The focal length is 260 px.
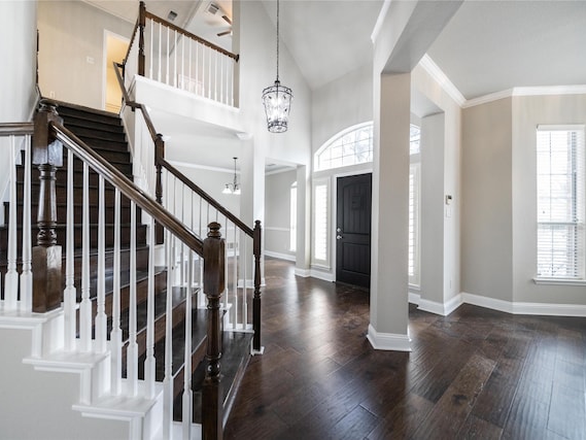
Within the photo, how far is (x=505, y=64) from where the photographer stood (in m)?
2.84

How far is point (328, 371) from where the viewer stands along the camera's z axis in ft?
6.71

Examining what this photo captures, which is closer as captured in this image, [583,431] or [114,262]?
[114,262]

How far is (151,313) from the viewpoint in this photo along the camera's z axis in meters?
1.13

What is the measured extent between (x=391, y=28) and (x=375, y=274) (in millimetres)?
2160

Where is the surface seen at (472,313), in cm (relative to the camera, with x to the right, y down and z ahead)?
(231, 121, 330)

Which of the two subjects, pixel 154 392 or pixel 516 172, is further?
pixel 516 172

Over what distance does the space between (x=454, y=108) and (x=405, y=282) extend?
8.72 feet

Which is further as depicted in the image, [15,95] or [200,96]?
[200,96]

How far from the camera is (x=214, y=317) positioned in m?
1.18

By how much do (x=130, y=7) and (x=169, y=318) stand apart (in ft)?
23.3

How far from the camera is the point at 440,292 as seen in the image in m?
3.33

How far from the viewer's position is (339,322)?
9.91ft

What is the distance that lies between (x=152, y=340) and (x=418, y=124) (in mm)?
4068

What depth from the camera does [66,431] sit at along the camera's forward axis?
1123mm

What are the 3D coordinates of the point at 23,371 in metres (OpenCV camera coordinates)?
(-1.18, 0.66, 1.14)

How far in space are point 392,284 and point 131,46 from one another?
4.76 meters

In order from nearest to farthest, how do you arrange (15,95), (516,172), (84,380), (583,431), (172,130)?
1. (84,380)
2. (583,431)
3. (15,95)
4. (516,172)
5. (172,130)

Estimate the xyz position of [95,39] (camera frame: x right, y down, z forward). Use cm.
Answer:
(-407, -372, 532)

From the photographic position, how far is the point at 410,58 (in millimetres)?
2190

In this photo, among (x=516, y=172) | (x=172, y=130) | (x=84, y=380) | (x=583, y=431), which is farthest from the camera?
(x=172, y=130)

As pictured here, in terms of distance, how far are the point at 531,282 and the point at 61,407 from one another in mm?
4683

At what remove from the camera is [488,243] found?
353 centimetres
